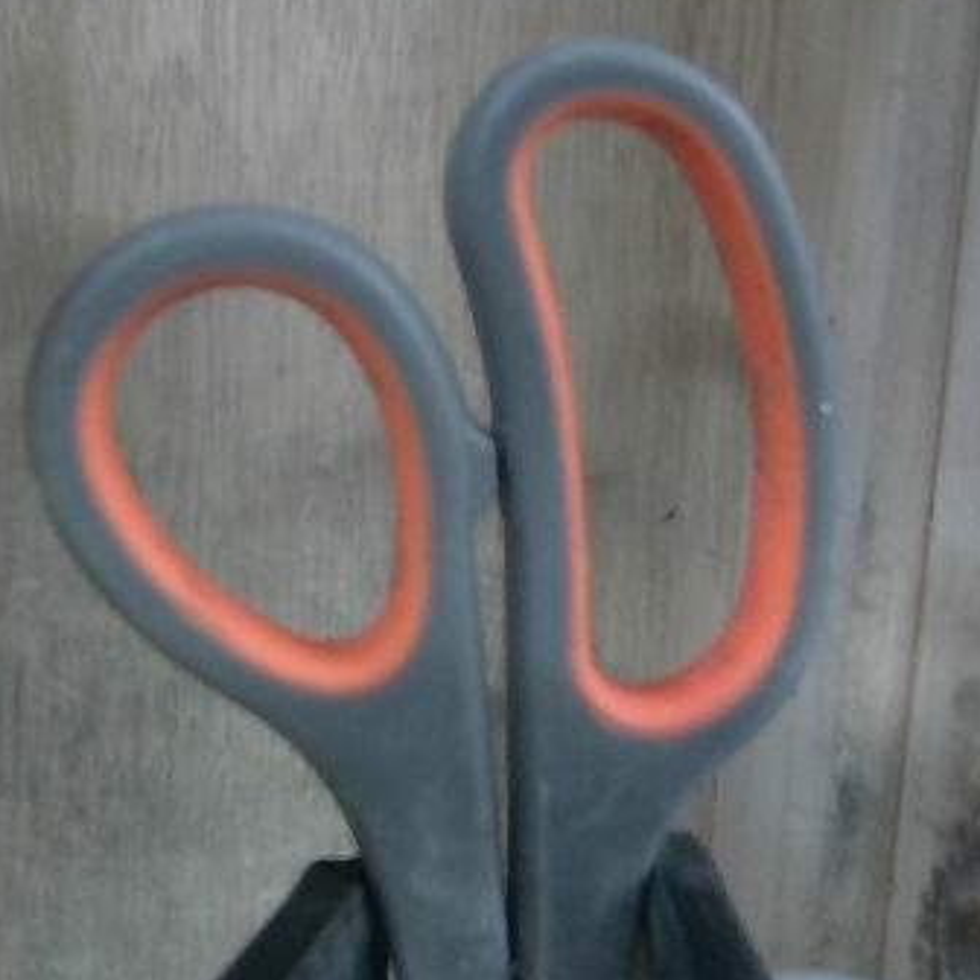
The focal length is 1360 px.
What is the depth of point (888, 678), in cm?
17.6
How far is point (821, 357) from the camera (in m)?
0.144
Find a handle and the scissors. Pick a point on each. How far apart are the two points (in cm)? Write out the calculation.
Handle: at (613, 751), depth ≈ 13.5 cm
Scissors: at (511, 952), depth ≈ 13.9 cm
Difference across the image ≈ 2.4 cm
Depth difference = 13.9 − 13.5 = 0.4 cm
Straight-line distance = √(difference across the image² + depth difference²) = √(2.4² + 0.4²) = 2.4 cm
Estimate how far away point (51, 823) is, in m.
0.200
